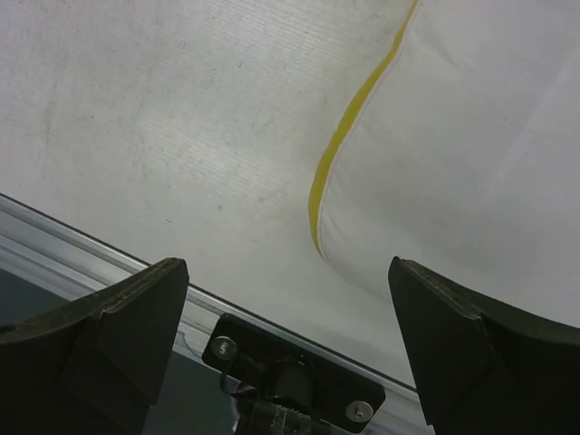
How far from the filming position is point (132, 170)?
350 mm

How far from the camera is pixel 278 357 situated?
0.371m

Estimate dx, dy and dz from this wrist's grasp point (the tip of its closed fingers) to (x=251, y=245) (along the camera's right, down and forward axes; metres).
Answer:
(-0.033, 0.010, 0.205)

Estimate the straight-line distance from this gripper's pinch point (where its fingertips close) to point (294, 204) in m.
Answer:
0.189

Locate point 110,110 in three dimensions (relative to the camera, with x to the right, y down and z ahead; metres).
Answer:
(-0.168, -0.100, 0.334)

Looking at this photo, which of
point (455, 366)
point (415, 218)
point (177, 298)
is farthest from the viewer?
point (415, 218)

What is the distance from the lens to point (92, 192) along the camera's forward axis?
14.31 inches

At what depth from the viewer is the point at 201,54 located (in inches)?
12.11

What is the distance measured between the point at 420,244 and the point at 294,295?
0.143 m

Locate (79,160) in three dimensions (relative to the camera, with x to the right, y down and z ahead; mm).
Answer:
(-210, -56, 355)

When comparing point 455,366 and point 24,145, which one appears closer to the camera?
point 455,366

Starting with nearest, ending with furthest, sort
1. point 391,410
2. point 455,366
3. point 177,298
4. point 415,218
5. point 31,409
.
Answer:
point 31,409 → point 455,366 → point 177,298 → point 415,218 → point 391,410

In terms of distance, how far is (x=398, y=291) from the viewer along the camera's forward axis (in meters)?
0.140

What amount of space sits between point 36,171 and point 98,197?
7.1 centimetres

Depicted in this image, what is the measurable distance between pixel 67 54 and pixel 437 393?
38.7 cm

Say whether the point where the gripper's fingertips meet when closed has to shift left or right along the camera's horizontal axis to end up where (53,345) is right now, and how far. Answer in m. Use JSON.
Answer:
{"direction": "left", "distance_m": 0.042}

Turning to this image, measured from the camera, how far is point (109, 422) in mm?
88

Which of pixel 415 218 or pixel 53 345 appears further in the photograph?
pixel 415 218

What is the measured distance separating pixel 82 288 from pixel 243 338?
0.192 metres

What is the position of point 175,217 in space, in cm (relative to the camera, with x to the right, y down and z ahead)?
(-11.3, 0.1, 35.8)

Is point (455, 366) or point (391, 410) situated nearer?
point (455, 366)

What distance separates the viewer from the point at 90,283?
1.309ft

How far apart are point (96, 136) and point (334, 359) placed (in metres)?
0.333

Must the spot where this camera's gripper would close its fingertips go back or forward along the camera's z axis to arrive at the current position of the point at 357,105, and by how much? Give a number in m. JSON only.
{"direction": "forward", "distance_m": 0.111}

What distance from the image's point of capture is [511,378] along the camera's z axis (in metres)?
0.069

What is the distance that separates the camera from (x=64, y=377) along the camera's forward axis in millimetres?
70

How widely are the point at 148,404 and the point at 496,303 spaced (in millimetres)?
107
